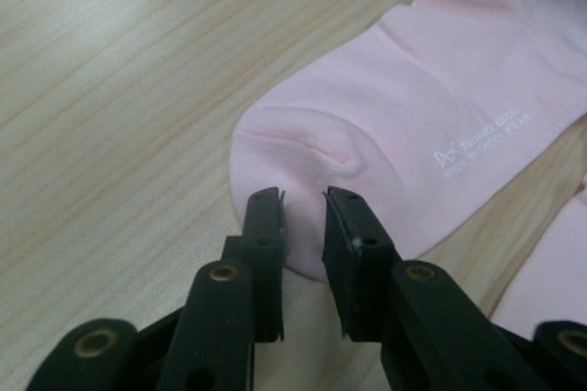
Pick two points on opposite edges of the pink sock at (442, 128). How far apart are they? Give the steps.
Real size ≈ 8.1 cm
Opposite edges: (368, 30), (491, 194)
Apparent size = √((491 − 368)² + (194 − 30)²) = 205 px
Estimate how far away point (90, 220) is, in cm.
11.4
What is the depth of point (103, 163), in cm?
12.2
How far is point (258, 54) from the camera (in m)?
0.142
